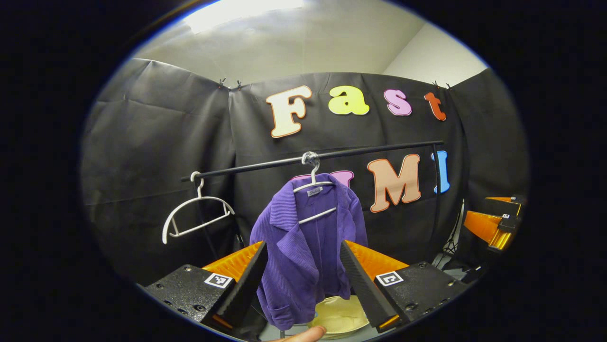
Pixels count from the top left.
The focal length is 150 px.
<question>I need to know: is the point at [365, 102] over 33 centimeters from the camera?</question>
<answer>yes</answer>
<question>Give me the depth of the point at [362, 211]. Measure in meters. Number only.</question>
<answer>0.464</answer>
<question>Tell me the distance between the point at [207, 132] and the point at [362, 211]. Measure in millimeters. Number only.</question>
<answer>770</answer>
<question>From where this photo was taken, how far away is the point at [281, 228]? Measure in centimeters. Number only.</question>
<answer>27.8</answer>
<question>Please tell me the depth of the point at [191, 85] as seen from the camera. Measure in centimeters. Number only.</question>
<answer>48.7</answer>
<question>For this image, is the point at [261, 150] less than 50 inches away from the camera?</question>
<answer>yes</answer>
